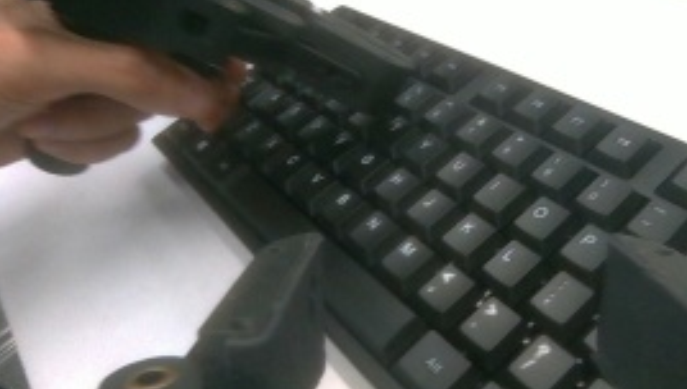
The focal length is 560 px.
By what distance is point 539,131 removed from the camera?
0.202m

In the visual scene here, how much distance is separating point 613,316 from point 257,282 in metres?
0.058

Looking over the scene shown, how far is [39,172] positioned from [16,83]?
0.530 ft

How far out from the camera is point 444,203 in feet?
0.626

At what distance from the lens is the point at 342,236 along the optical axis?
7.89 inches

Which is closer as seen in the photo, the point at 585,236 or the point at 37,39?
the point at 585,236

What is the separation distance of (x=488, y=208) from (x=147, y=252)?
0.155 metres

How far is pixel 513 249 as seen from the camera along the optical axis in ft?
0.546

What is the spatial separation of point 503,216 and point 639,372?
10.3 centimetres

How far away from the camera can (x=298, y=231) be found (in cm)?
20.8

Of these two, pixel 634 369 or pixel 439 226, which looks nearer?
pixel 634 369

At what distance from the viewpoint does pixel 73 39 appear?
191 millimetres

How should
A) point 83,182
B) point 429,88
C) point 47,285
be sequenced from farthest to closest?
point 83,182 > point 47,285 > point 429,88

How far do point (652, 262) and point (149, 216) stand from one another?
237mm

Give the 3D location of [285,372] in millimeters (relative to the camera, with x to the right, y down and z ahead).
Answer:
(-8, 25, 76)

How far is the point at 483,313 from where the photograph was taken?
0.509ft

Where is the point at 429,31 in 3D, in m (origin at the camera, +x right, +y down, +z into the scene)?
(0.047, -0.086, 0.300)

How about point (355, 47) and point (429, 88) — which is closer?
point (355, 47)

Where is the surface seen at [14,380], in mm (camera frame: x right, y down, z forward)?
(-630, 362, 1127)

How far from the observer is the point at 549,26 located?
0.881ft

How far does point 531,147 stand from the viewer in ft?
0.637

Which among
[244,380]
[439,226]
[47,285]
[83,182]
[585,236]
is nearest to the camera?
[244,380]
